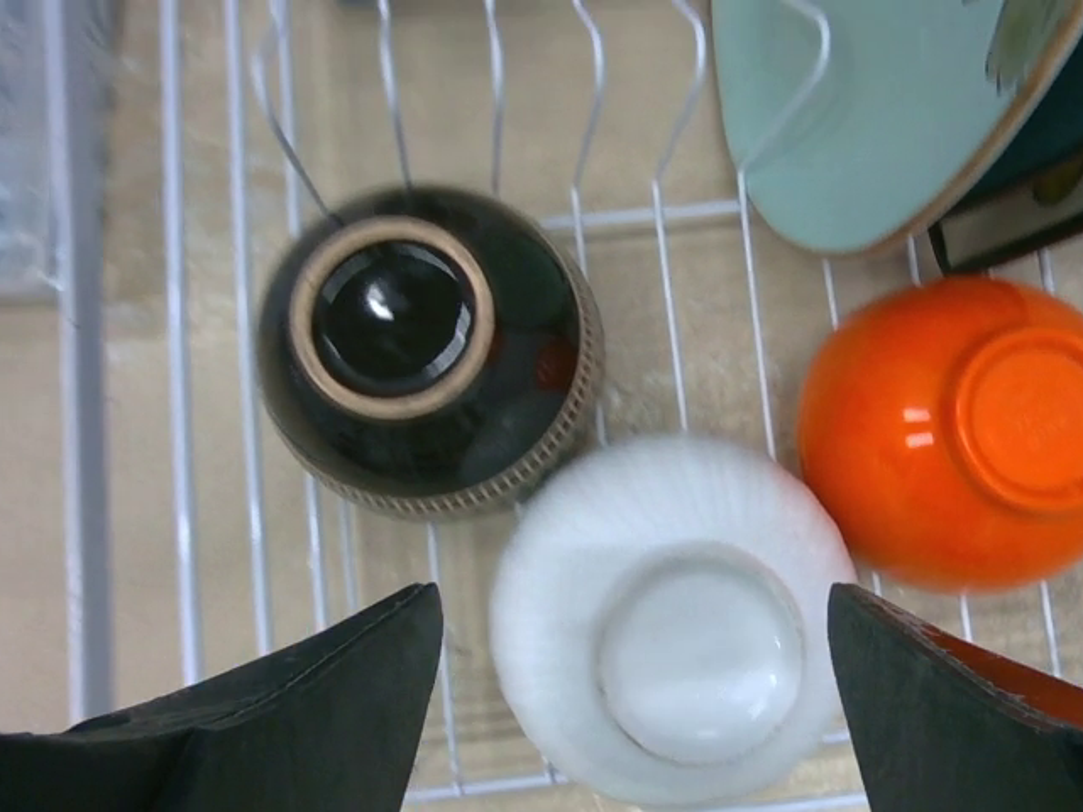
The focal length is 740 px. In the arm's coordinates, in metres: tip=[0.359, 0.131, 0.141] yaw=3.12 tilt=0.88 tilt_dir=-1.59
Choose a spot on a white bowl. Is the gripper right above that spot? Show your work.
White bowl: pixel (674, 559)
Spot straight below the gripper: (633, 580)
Error right in the picture ≈ 0.010 m
Error up in the picture ≈ 0.005 m
Picture right, in the arm's axes = (cos(yaw), sin(yaw)) = (cos(3.12), sin(3.12)) = (-1.000, 0.022)
Picture up, in the arm's axes = (-sin(yaw), cos(yaw)) = (-0.022, -1.000)
Move = error right × picture right + error up × picture up = 0.010 × (-1.000, 0.022) + 0.005 × (-0.022, -1.000) = (-0.010, -0.005) m
Goal = tip + move = (0.359, 0.131) + (-0.010, -0.005) = (0.349, 0.126) m
Distance to move = √((-0.010)² + (-0.005)²) = 0.011 m
Lined up (within 0.02 m)? 0.011 < 0.02, so yes
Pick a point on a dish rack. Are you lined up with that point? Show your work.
Dish rack: pixel (723, 305)
Spot straight below the gripper: (633, 580)
Error right in the picture ≈ 0.034 m
Error up in the picture ≈ 0.099 m
Picture right, in the arm's axes = (cos(yaw), sin(yaw)) = (cos(3.12), sin(3.12)) = (-1.000, 0.022)
Picture up, in the arm's axes = (-sin(yaw), cos(yaw)) = (-0.022, -1.000)
Move = error right × picture right + error up × picture up = 0.034 × (-1.000, 0.022) + 0.099 × (-0.022, -1.000) = (-0.036, -0.098) m
Goal = tip + move = (0.359, 0.131) + (-0.036, -0.098) = (0.323, 0.033) m
Distance to move = √((-0.036)² + (-0.098)²) = 0.104 m
Lined up (within 0.02 m)? 0.104 ≥ 0.02, so no
